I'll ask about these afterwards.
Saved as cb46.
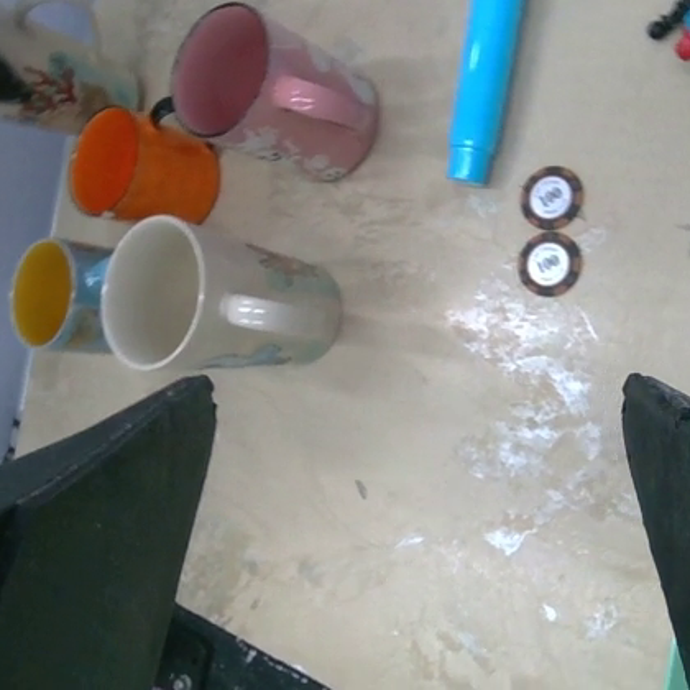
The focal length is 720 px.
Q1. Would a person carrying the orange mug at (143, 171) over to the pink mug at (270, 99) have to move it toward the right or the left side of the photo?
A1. Right

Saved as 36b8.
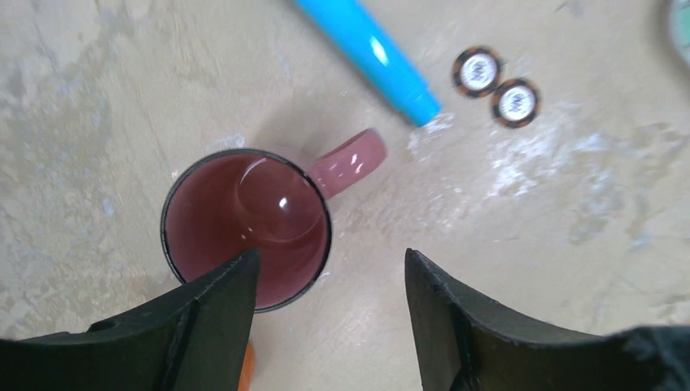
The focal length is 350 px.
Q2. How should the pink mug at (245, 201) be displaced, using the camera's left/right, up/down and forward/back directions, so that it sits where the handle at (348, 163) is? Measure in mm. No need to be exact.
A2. Right by 84 mm, then up by 21 mm, then back by 101 mm

